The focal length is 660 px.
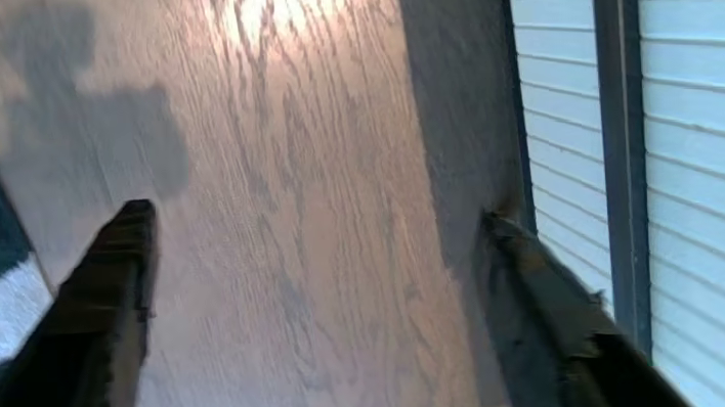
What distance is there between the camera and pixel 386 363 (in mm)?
730

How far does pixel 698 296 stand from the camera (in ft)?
1.267

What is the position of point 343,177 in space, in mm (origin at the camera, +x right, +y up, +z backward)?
(-22, 25, -658)

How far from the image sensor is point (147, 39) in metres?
0.576

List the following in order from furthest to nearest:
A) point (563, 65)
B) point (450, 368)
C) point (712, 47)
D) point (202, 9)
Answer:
point (450, 368) → point (202, 9) → point (563, 65) → point (712, 47)

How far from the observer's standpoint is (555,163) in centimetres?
52.2

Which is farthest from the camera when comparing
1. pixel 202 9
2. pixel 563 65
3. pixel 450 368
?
pixel 450 368

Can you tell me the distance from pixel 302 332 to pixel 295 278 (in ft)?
0.208

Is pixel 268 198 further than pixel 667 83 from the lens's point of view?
Yes

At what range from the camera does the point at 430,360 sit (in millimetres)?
744

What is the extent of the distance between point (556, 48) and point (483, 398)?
44.5 cm

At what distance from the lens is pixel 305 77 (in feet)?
2.041

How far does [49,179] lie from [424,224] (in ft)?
1.218

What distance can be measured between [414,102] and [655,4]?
30.4 centimetres

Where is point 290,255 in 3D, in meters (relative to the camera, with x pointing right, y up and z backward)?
(-0.075, -0.052, -0.665)

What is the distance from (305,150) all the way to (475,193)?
183 millimetres

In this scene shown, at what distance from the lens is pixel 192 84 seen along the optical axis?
595mm

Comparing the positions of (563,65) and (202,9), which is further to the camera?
(202,9)

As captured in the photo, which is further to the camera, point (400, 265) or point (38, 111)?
point (400, 265)

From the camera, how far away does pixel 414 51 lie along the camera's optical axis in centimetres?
64.4

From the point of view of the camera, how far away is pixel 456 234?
708mm

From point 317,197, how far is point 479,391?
1.012ft

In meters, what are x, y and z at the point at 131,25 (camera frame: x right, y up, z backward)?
(-0.204, 0.157, -0.570)
